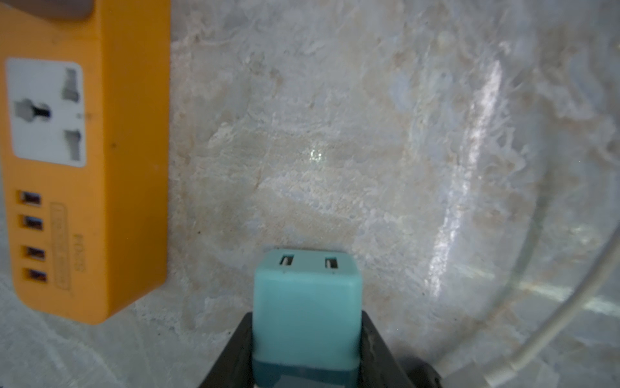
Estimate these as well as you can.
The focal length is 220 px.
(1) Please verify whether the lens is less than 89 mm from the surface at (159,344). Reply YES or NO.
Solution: NO
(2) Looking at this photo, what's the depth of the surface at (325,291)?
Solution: 77 mm
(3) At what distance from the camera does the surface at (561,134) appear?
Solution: 80 mm
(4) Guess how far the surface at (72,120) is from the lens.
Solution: 77 mm
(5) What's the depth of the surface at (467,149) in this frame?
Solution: 86 mm
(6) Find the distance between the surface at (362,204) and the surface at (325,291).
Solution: 38 mm
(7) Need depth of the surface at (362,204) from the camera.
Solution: 95 mm
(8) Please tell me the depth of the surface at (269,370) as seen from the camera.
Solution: 78 mm
